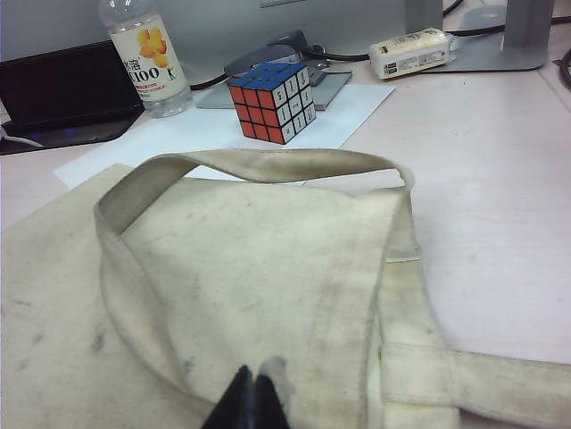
Query: What's the z-distance of the spot at pixel <93, 17> from the camera?
Result: around 22.0 in
Query: Not the pixel distance, the real one: how far is the spot at pixel <53, 87> from the spot at pixel <119, 75>?
Result: around 4.2 in
Query: Is the spot at pixel <119, 75> nearer the camera than the spot at pixel <474, 187>, or is it the reverse?
Result: the spot at pixel <474, 187>
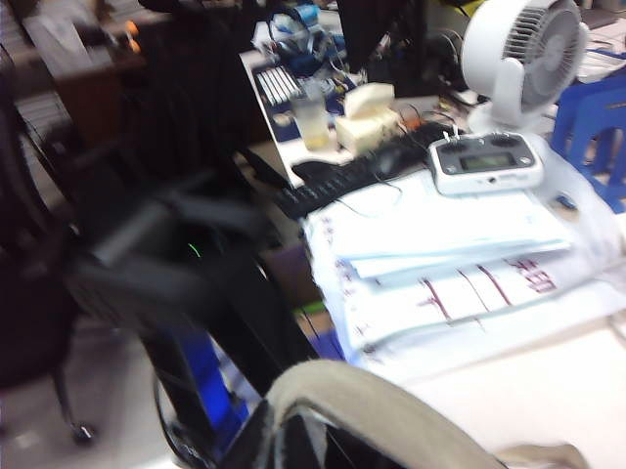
Query: What's the z-distance of the spot at pixel <473, 349> from the camera?
Result: around 24.4 in
Query: Not the pixel distance, the real one: how far is the spot at pixel <240, 176> from the spot at pixel <111, 216>?
Result: around 20.4 in
Query: Is the spot at pixel <240, 176> nearer the camera than the spot at pixel <550, 142>, or is it the reverse?
Result: the spot at pixel <550, 142>
